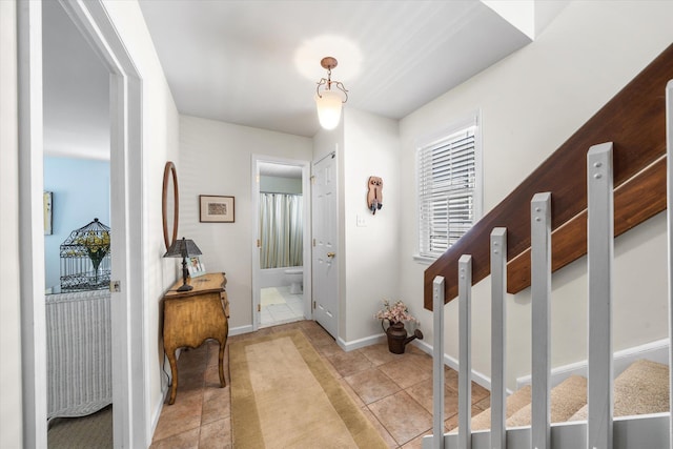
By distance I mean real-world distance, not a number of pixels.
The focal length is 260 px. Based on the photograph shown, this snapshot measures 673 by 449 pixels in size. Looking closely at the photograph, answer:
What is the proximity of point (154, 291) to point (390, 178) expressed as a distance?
2.27 metres

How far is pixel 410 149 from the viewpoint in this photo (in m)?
2.66

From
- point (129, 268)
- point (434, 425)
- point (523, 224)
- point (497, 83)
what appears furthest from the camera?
point (497, 83)

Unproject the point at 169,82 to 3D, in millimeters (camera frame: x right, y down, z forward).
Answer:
(-1377, -1173, 2137)

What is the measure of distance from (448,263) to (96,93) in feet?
10.4

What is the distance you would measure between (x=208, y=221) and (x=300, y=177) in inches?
124

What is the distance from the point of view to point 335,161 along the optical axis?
2.71 m

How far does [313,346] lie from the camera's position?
8.65 ft

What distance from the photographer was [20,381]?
2.00ft

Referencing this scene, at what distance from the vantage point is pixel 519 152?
1.75 meters

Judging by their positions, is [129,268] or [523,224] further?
[129,268]

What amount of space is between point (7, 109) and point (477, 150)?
2.36 metres

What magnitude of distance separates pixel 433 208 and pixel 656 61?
2.05 meters

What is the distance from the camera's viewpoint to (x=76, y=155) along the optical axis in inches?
157

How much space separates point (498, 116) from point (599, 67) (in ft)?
1.79

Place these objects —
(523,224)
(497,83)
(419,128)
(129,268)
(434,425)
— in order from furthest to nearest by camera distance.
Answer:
(419,128)
(497,83)
(129,268)
(434,425)
(523,224)

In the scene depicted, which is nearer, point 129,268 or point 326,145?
point 129,268

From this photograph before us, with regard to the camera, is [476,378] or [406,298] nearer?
[476,378]

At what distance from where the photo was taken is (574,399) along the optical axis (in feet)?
4.00

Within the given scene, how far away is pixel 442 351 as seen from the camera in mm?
892

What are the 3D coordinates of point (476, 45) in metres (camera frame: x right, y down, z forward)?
(0.93, -1.19, 1.72)

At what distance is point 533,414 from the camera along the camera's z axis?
2.04ft

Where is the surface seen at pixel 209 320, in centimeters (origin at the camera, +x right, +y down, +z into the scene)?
(-93, 70, 190)
